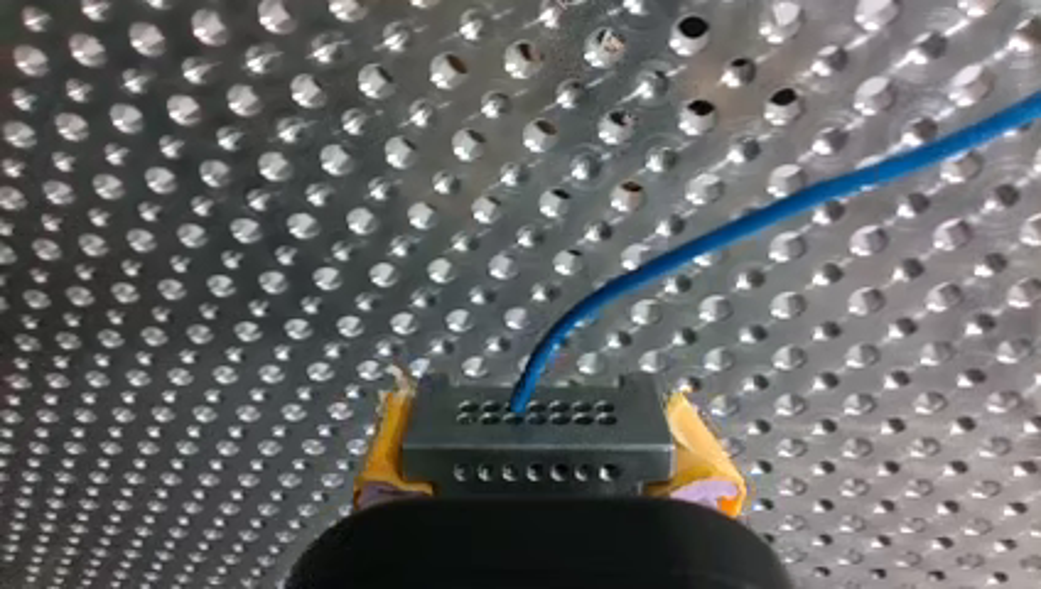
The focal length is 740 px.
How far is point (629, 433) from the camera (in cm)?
10.9
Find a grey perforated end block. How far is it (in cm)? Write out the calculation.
Pixel: (588, 447)
Edge pixels: (406, 435), (669, 435)
Span in the image = 669 − 406 = 263 px
True span ≈ 3.9 cm
Depth = focal length × true span ÷ span in the image = 740 × 3.9 ÷ 263 = 11.0 cm
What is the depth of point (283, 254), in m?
0.237
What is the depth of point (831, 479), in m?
0.254
